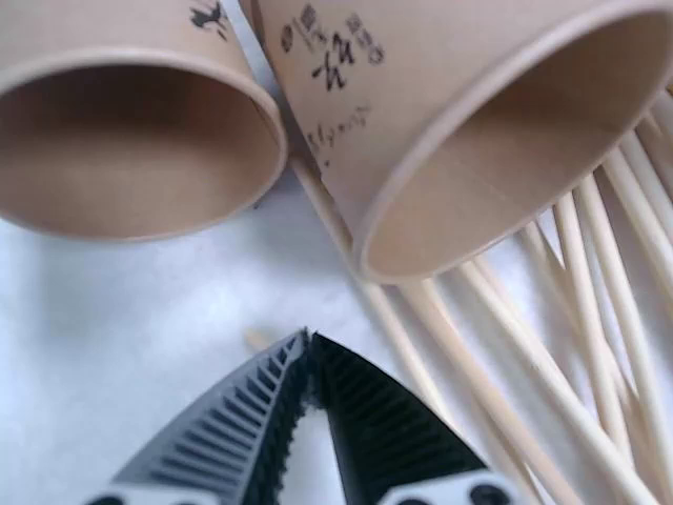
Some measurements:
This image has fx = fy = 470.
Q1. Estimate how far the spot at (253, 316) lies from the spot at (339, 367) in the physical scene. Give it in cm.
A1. 3.9cm

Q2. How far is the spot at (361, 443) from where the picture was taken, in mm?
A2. 89mm

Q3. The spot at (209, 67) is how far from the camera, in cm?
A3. 8.9cm

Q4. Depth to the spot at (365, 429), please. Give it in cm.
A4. 9.3cm

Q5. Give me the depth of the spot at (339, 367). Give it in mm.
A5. 114mm

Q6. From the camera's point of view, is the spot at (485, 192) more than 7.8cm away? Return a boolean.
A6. True

